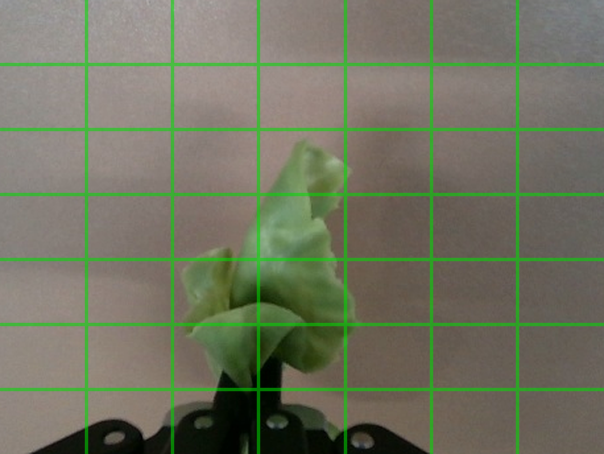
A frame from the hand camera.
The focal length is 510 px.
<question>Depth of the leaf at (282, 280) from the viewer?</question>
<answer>13.5cm</answer>
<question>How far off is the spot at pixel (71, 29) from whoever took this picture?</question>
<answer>19.0cm</answer>
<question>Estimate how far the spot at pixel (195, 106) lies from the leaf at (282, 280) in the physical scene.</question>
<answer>9.8cm</answer>
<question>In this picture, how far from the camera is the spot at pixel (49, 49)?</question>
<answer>19.3cm</answer>
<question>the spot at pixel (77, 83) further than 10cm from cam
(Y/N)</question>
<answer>Y</answer>
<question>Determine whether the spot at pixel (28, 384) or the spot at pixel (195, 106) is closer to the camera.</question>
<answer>the spot at pixel (195, 106)</answer>
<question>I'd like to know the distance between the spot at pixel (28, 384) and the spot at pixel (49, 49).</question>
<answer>17.3cm</answer>
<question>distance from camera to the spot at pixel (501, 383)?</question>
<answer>25.3cm</answer>
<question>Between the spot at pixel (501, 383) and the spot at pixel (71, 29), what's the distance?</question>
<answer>24.7cm</answer>
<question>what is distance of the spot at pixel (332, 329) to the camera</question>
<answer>13.9cm</answer>
